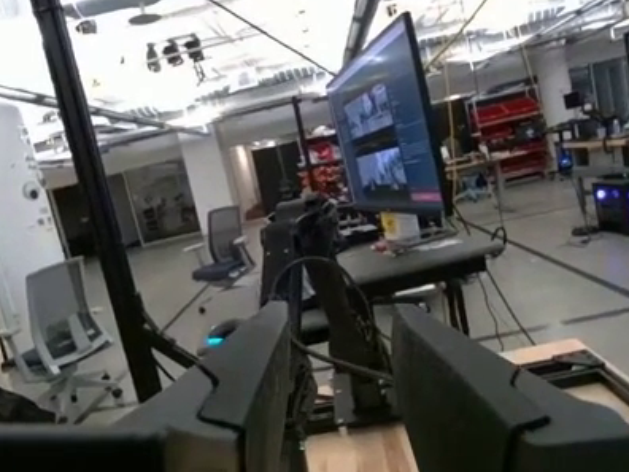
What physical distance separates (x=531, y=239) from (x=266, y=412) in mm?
5538

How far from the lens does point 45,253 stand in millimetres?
3988

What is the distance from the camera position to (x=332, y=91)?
162.2 cm

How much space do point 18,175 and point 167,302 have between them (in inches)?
71.24

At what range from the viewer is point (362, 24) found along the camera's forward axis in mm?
3677

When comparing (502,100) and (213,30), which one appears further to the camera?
(502,100)

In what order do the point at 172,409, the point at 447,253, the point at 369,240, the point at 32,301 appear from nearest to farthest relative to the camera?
the point at 172,409 < the point at 447,253 < the point at 369,240 < the point at 32,301

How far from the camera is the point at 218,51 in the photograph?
16.827 ft

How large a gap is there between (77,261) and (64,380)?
78.4 centimetres

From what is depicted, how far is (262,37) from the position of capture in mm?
5113

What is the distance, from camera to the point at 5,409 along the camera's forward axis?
0.878 metres

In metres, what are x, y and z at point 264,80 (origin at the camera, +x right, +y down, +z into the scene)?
(-0.519, -1.603, 5.307)

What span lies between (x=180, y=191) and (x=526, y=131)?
3.754 m

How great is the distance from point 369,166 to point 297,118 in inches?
153.33

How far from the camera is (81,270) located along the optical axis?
3.434 metres

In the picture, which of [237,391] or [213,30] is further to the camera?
[213,30]

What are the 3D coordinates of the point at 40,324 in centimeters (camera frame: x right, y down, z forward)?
(-171.7, 55.7, 315.6)

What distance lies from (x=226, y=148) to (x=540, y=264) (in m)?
3.286

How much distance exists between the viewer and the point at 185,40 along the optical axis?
4989mm

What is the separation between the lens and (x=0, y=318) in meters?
3.609

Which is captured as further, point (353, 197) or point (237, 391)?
point (353, 197)

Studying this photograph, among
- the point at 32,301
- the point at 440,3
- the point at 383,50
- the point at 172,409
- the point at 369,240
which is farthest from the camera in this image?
the point at 440,3

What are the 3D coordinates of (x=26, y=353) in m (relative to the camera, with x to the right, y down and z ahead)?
(-1.924, 0.784, 3.355)
